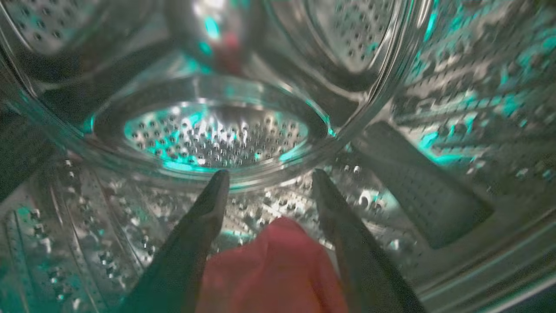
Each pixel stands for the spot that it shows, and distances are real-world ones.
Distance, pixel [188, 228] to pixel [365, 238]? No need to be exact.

6 centimetres

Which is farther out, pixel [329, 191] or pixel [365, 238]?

pixel [329, 191]

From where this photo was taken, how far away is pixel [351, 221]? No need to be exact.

7 centimetres

